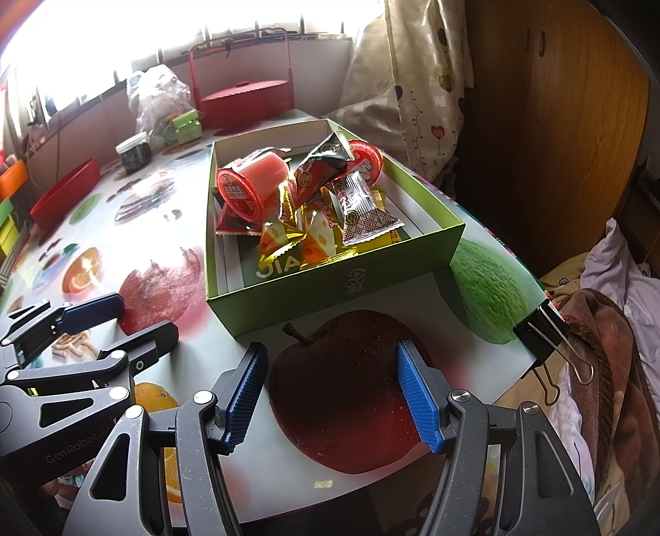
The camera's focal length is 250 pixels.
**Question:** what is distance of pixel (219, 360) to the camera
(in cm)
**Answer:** About 12.4 centimeters

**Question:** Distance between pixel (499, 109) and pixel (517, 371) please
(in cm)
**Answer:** About 84.8 centimeters

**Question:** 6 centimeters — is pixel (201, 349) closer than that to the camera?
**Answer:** No

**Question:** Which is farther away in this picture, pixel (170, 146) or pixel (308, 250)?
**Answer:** Pixel (170, 146)

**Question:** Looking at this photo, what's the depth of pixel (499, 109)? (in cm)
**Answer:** About 52.9 centimeters

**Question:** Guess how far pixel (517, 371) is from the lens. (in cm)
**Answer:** About 10.9 centimeters

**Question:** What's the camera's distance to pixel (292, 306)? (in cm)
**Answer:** About 13.0 centimeters

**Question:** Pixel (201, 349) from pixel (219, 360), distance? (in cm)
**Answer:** About 1.5 centimeters

